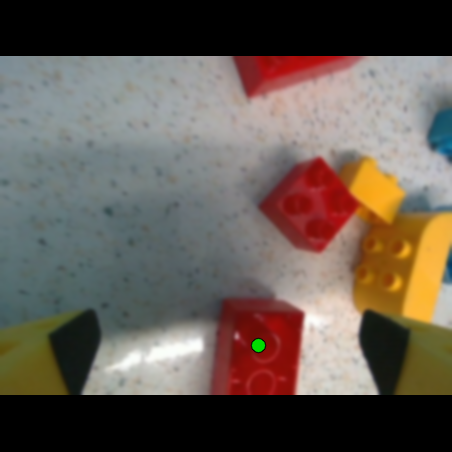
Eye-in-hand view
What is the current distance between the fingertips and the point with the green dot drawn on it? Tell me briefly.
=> About 1.0 inches from the point with the green dot drawn on it.
